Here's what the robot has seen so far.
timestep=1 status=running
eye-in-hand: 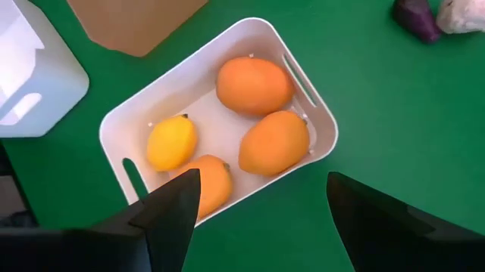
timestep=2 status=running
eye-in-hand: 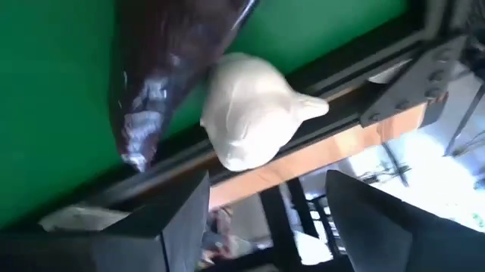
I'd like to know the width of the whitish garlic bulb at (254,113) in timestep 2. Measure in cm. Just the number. 4.8
